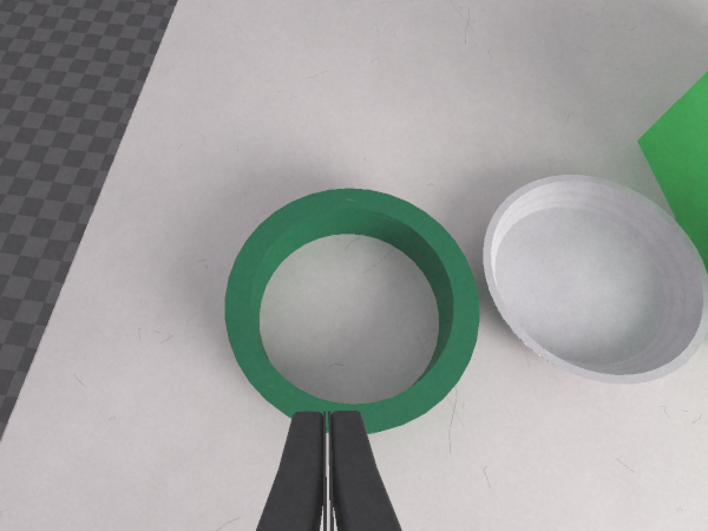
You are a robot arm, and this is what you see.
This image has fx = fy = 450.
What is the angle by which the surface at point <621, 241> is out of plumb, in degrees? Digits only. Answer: 90
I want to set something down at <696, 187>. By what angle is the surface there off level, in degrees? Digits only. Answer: 90
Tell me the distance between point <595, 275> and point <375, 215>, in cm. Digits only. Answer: 10.0
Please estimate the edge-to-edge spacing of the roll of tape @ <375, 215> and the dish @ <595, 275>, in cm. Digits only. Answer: 0.8
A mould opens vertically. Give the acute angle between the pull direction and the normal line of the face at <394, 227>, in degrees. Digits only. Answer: 90
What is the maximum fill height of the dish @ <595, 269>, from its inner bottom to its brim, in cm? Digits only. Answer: 1.3
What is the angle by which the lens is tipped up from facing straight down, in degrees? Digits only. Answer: 22
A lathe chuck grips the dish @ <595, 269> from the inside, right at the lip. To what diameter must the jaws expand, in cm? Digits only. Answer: 8.4
